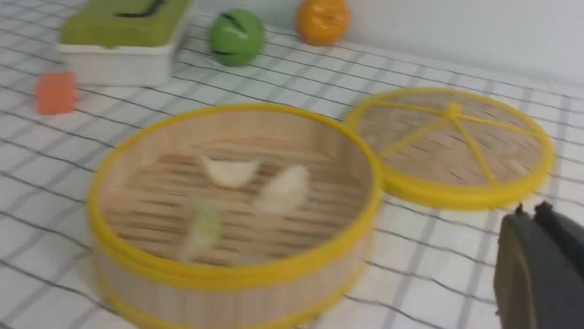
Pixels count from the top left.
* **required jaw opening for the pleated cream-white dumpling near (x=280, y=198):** 3.3 cm
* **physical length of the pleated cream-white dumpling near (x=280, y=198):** 4.9 cm
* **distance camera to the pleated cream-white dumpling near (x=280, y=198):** 43.7 cm
